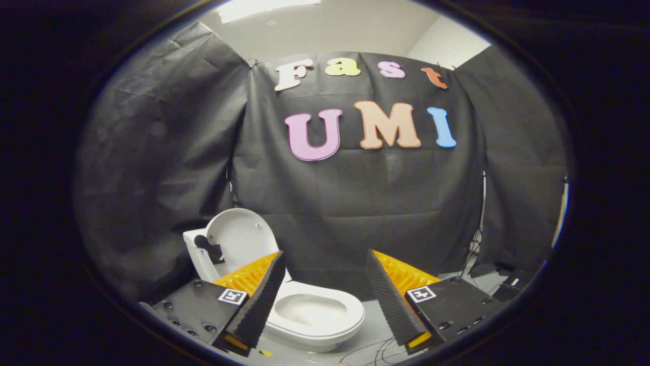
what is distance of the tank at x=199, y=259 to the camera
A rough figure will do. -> 15 inches
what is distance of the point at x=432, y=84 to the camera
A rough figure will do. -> 30 inches
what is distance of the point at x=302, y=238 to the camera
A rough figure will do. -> 34 inches
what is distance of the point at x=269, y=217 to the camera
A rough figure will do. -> 34 inches
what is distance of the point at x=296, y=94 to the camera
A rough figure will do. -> 32 inches
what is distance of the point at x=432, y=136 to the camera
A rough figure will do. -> 31 inches
